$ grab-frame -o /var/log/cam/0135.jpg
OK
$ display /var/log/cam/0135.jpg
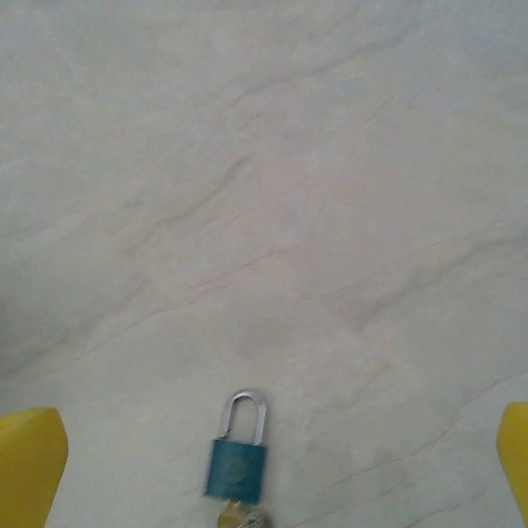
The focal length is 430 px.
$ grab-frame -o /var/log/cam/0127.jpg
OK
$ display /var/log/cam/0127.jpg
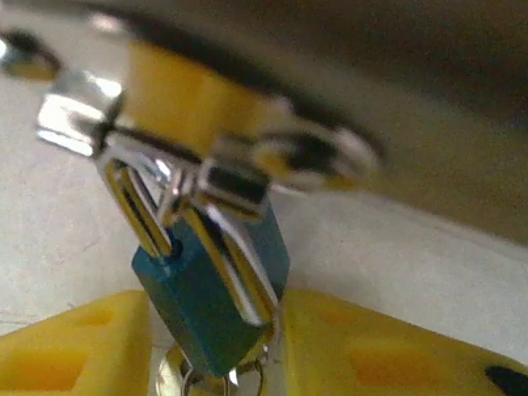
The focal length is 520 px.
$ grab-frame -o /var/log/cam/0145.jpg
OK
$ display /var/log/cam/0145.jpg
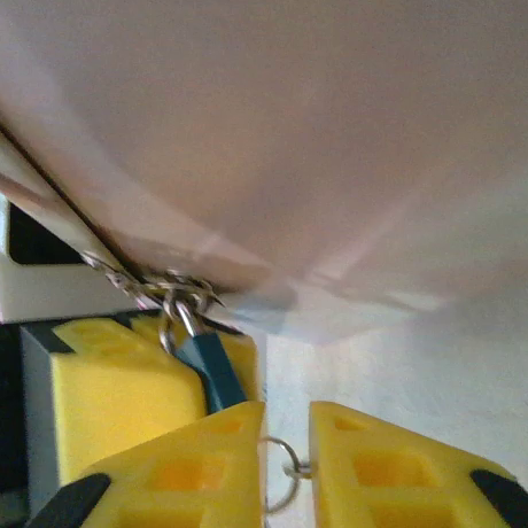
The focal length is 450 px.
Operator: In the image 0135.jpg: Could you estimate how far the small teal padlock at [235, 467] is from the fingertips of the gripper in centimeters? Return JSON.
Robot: {"answer_cm": 11.2}
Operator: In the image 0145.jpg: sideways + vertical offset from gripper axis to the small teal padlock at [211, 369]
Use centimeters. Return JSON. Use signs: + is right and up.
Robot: {"right_cm": -1.7, "up_cm": 0.5}
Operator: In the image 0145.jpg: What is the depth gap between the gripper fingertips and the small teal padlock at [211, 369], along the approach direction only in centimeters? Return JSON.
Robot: {"answer_cm": 1.0}
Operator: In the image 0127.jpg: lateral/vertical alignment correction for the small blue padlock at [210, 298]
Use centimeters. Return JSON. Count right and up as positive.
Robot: {"right_cm": -0.1, "up_cm": 0.9}
